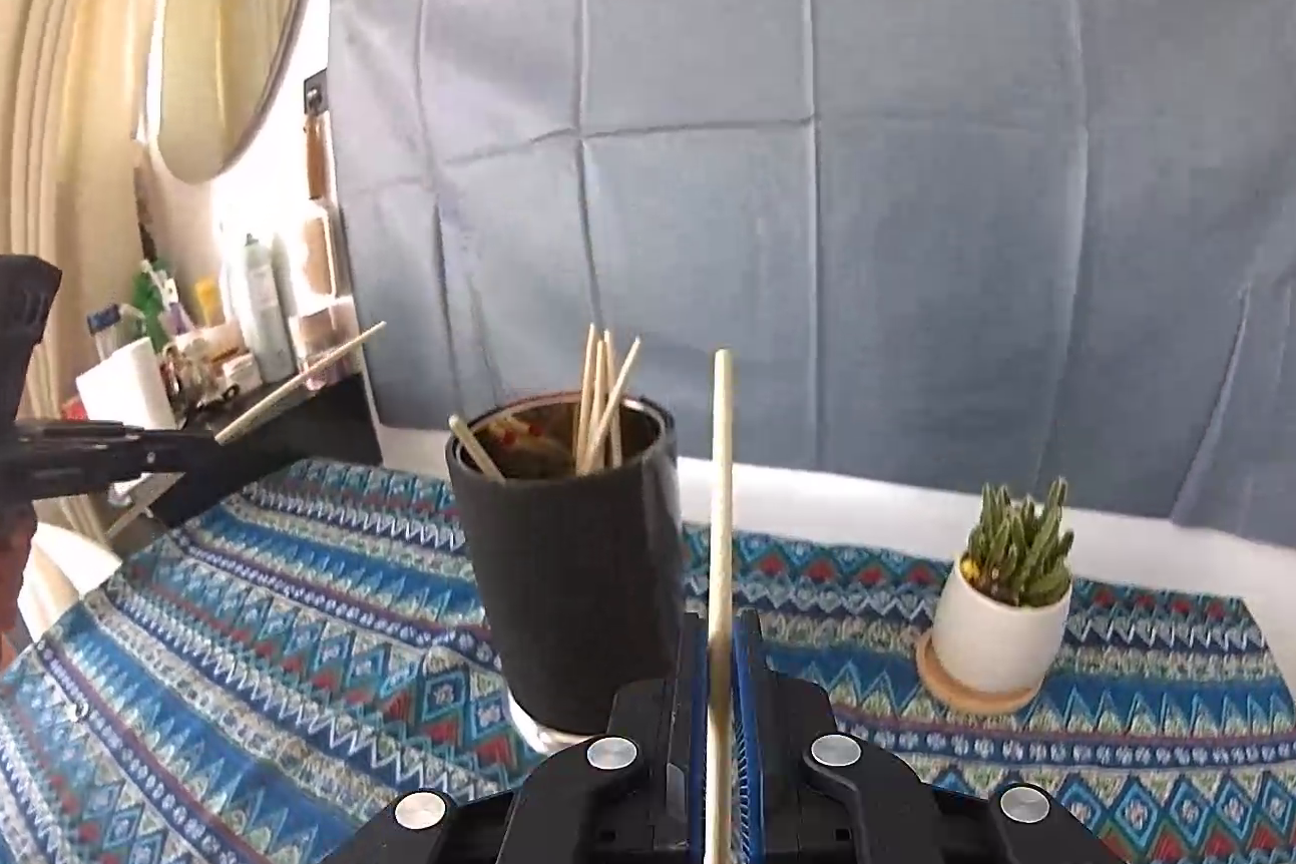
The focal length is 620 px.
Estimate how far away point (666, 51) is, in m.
0.42
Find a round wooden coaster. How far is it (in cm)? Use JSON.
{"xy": [988, 706], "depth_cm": 30.6}
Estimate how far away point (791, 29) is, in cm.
38.3
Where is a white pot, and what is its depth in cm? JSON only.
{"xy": [994, 646], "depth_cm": 29.3}
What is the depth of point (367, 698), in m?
0.33
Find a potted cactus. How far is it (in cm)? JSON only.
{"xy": [1005, 597], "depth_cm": 30.0}
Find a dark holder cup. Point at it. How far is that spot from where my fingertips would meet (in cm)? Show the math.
Where the fingertips would meet: pixel (710, 649), depth ≈ 12.9 cm
Dark holder cup: pixel (576, 561), depth ≈ 25.2 cm
Forward = object depth - fingertip depth = 25.2 - 12.9 = 12.3 cm
Right of the fingertips ≈ -5.5 cm
Down from the fingertips ≈ -0.2 cm
Distance = √(forward² + right² + down²) = √(12.3² + (-5.5)² + (-0.2)²) = 13.5 cm
